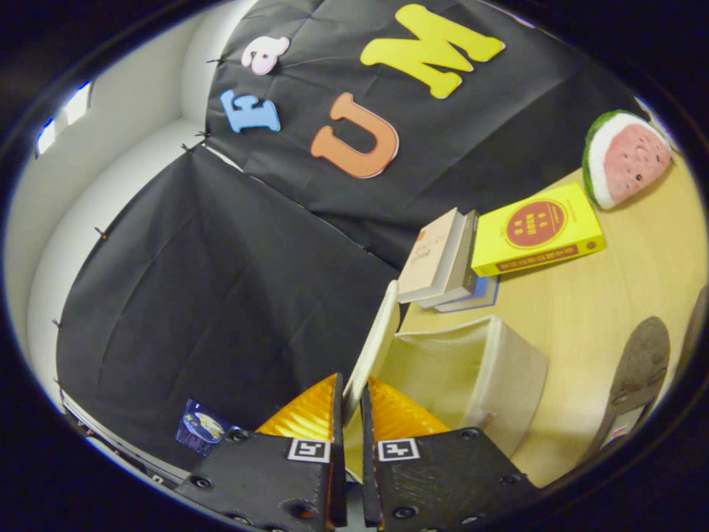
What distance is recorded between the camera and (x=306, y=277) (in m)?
1.095

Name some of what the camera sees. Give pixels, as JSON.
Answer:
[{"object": "tabletop", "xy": [588, 310]}, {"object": "storage box", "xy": [470, 377]}, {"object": "lid", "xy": [372, 346]}, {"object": "dark shoe", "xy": [639, 369]}]

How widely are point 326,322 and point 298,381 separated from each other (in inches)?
14.04

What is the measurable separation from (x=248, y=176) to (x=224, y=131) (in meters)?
0.416

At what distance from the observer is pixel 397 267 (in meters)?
1.131

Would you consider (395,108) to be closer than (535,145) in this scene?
No

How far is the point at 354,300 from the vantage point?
3.620 feet

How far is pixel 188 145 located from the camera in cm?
112.1

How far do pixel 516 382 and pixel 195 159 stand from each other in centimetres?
181.0

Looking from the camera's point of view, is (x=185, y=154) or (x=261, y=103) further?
(x=185, y=154)

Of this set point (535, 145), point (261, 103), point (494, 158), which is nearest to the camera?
point (535, 145)

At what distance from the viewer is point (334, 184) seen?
3.194 ft

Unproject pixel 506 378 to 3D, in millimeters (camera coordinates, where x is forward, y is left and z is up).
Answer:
(156, -135, -114)

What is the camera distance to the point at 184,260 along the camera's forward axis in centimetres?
96.1

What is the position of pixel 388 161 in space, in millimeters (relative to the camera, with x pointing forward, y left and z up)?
(759, -116, 423)

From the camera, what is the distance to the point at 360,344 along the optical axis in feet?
3.494

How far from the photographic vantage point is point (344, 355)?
1031 mm

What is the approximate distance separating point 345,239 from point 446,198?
22.33 inches
